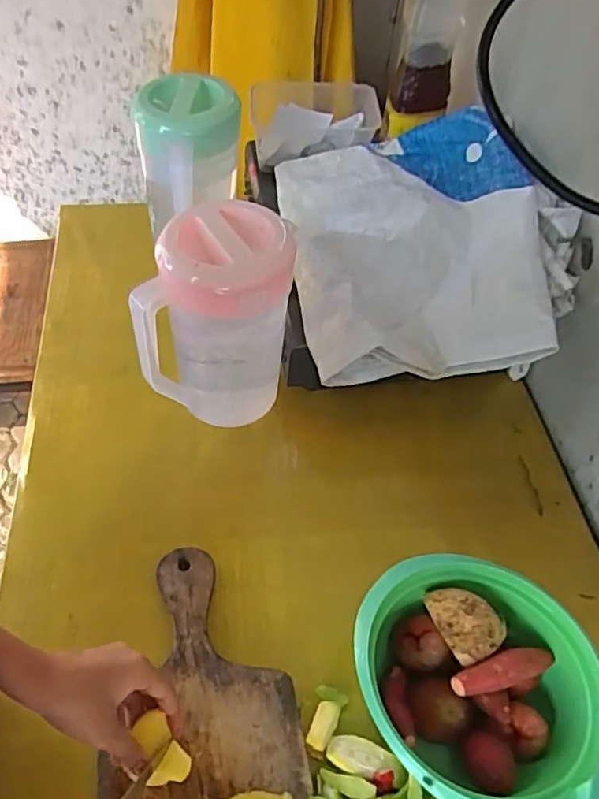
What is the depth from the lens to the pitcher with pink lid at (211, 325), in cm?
62.8
